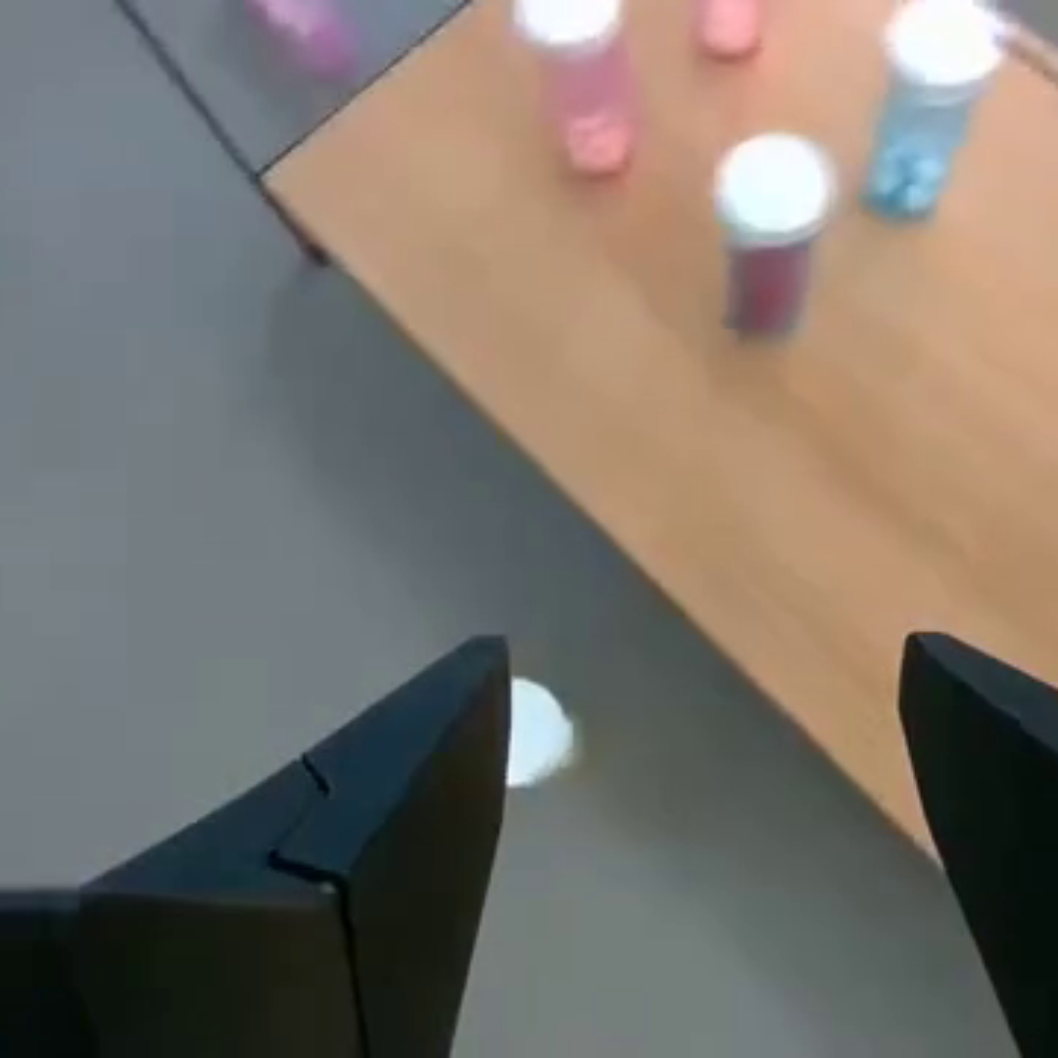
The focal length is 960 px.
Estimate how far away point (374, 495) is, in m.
0.320
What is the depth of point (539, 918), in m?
0.281
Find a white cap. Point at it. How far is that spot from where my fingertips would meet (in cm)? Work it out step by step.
Where the fingertips would meet: pixel (725, 688), depth ≈ 10.9 cm
White cap: pixel (777, 171), depth ≈ 21.8 cm
Ahead = object depth − fingertip depth = 21.8 − 10.9 = 10.9 cm
Right of the fingertips ≈ 2.3 cm
Down from the fingertips ≈ -9.9 cm
Straight-line distance = √(ahead² + right² + down²) = √(10.9² + 2.3² + (-9.9)²) = 14.9 cm
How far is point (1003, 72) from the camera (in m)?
0.287
